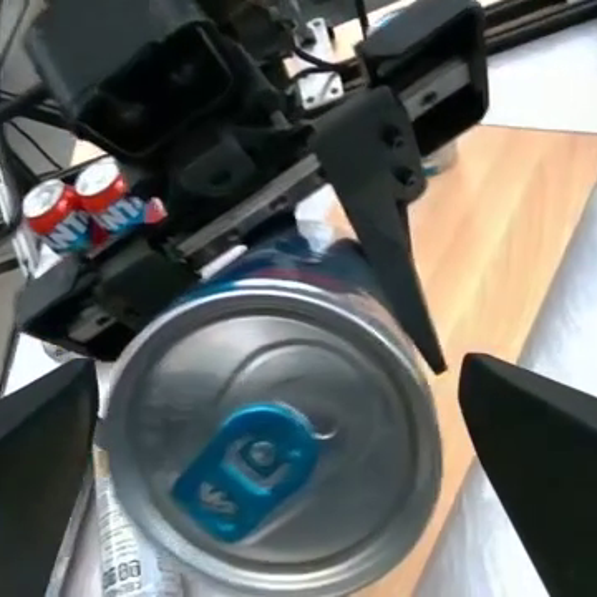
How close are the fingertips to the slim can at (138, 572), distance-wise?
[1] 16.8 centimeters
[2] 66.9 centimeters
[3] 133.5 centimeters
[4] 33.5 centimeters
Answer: [4] 33.5 centimeters
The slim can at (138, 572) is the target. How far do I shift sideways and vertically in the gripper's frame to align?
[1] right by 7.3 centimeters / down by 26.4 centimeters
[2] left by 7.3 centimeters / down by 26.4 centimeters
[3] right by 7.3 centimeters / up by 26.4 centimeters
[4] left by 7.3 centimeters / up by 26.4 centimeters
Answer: [2] left by 7.3 centimeters / down by 26.4 centimeters
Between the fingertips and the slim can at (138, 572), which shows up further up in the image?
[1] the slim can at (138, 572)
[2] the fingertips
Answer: [2] the fingertips
